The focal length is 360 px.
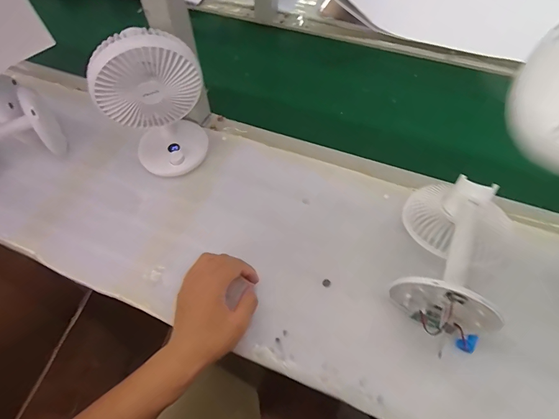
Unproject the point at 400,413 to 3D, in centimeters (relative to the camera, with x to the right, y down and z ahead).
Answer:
(13.0, 21.8, 39.4)

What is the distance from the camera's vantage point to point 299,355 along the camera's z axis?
42.0 centimetres

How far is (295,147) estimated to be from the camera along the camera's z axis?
23.33 inches

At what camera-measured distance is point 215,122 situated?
0.632 meters

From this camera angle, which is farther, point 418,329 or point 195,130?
point 195,130

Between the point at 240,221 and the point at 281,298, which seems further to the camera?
the point at 240,221

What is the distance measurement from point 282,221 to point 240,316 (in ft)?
0.531

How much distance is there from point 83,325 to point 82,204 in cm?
28.0

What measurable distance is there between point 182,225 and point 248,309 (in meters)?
0.180

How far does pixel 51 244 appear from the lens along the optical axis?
529mm

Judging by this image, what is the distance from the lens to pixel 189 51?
0.431 m

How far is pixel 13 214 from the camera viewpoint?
56.8 cm

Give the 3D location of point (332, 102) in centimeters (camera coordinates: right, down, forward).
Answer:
(10.6, -21.4, 71.8)

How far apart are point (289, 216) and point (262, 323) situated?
15.5 cm

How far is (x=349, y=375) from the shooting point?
1.334ft

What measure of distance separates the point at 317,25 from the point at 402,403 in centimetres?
72.3

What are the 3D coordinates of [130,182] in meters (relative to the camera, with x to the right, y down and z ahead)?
(-0.239, -0.043, 0.567)

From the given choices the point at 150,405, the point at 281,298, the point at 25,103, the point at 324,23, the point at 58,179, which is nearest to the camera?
the point at 150,405

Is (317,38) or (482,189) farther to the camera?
(317,38)

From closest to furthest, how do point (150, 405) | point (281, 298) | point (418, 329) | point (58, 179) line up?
point (150, 405)
point (418, 329)
point (281, 298)
point (58, 179)

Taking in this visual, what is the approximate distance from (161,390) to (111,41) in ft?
1.223

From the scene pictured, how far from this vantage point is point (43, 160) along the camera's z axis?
0.580 metres

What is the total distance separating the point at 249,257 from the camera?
0.487 metres
